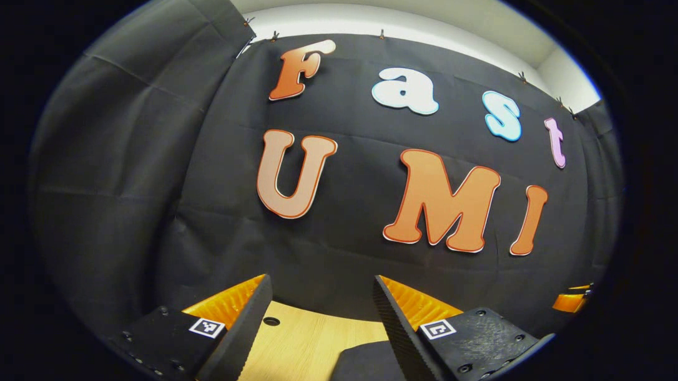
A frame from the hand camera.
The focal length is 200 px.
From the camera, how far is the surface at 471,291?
483 millimetres.

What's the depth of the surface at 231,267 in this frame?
712 millimetres.

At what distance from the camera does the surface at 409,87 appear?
637 millimetres.

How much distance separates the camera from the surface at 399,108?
639 millimetres.

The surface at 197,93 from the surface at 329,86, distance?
564 millimetres.

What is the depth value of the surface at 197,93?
583 millimetres.

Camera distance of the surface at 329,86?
716 millimetres.

